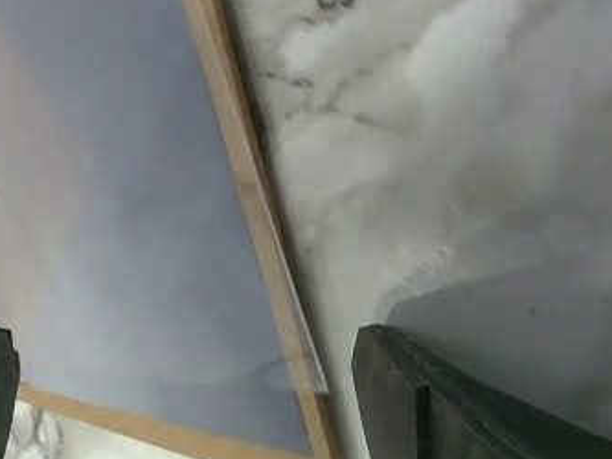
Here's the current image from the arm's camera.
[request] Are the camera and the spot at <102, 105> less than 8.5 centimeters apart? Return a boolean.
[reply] False
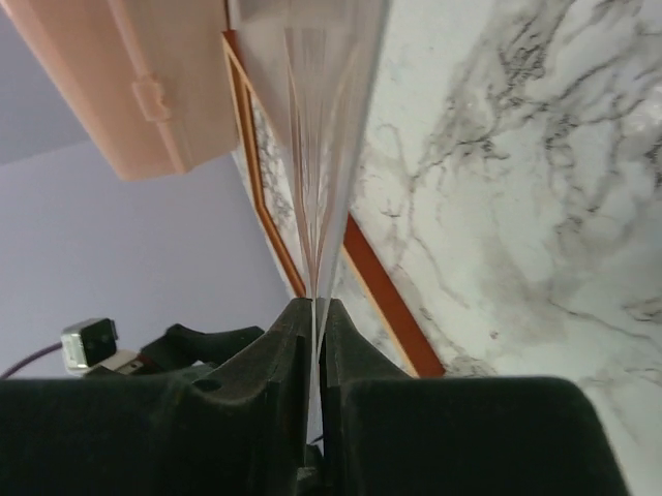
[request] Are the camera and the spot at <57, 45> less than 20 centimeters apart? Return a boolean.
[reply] False
